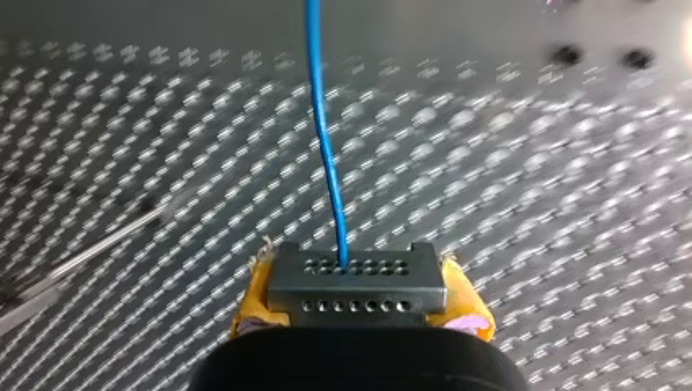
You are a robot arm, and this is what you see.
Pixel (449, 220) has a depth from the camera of 28.6 centimeters.
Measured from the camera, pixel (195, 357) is 38.8 centimeters away.
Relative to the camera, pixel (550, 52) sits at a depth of 23.8 centimeters.
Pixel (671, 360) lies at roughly 28.2 centimeters from the camera.
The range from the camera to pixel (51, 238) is 38.2 centimeters.
